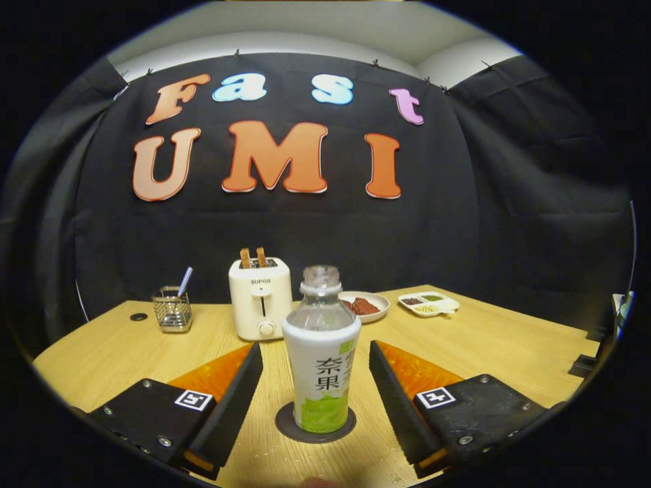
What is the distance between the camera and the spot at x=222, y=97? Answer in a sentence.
The spot at x=222, y=97 lies at roughly 23.5 in from the camera.
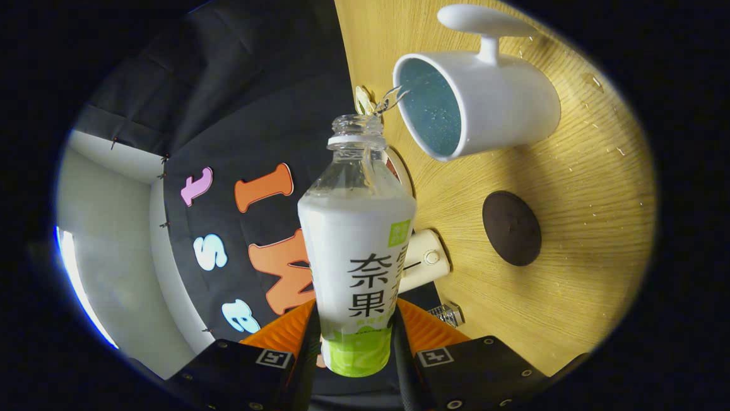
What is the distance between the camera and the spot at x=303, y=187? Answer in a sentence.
The spot at x=303, y=187 lies at roughly 30.7 in from the camera.
